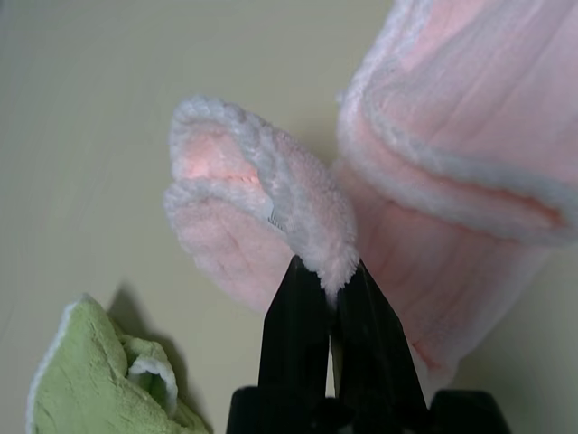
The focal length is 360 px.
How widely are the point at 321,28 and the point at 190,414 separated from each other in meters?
0.27

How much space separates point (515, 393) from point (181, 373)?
0.686 ft

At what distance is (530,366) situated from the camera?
14.0 centimetres

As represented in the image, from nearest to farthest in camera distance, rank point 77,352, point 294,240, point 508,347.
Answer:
point 294,240 → point 508,347 → point 77,352

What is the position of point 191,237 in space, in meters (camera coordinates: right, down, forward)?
(-0.042, 0.006, 0.156)

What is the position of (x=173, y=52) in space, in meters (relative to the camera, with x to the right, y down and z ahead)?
(-0.104, -0.158, 0.324)

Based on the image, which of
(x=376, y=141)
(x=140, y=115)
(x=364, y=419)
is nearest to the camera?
(x=364, y=419)

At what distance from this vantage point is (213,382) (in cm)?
23.8

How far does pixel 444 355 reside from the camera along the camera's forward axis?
15.4 centimetres

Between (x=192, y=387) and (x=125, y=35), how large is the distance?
1.200 feet

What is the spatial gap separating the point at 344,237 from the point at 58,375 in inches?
10.65

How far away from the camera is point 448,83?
0.551 ft

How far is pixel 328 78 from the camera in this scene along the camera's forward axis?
21.9cm

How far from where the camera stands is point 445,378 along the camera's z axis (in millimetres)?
154

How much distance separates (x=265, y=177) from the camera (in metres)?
0.10

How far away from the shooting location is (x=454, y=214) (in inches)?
6.12

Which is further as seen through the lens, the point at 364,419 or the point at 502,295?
the point at 502,295

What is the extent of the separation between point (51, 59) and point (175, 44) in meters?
0.31

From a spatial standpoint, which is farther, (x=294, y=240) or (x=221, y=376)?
(x=221, y=376)

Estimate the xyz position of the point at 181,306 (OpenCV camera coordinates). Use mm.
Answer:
(-79, 62, 267)

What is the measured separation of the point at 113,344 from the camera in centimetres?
24.9

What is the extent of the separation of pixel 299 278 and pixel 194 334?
0.613ft

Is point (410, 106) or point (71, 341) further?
point (71, 341)
